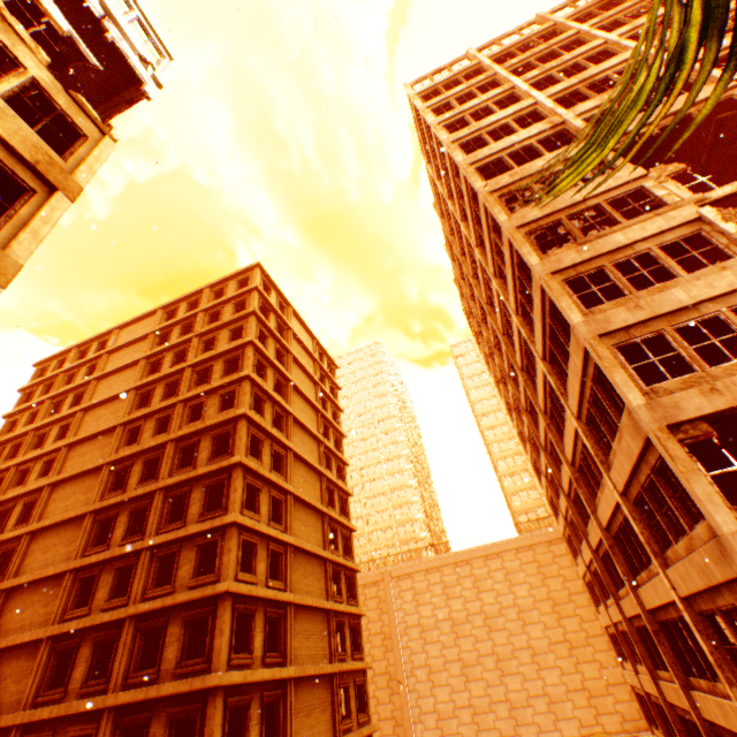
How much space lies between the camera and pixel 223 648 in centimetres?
1472

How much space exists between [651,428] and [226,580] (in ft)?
55.4

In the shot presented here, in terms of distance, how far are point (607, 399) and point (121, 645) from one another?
2170 cm

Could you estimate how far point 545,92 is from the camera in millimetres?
19344

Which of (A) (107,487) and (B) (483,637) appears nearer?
(A) (107,487)

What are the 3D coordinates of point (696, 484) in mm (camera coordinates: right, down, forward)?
(6925, 2446, 7789)

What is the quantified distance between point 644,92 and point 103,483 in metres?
28.6

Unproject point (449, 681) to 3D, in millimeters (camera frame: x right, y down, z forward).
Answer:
(9267, 35687, 42062)

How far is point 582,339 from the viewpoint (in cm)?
1077

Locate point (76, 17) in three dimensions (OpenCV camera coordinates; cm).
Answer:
(-969, -1164, 1223)

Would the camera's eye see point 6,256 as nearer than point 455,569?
Yes

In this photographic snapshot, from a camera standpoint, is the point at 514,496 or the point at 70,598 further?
the point at 514,496

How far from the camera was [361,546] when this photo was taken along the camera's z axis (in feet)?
208

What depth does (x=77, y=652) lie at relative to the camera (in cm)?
1692

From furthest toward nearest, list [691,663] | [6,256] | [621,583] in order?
[621,583] → [691,663] → [6,256]

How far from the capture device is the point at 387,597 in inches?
1928

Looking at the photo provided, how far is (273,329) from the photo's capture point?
28938mm

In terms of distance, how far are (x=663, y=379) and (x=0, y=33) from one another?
68.4 ft

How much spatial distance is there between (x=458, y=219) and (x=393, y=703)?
171 feet

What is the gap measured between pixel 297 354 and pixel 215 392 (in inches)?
402

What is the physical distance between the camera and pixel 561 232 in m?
15.0

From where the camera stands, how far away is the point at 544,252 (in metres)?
15.7

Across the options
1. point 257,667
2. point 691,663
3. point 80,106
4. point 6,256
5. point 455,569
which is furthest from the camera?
point 455,569
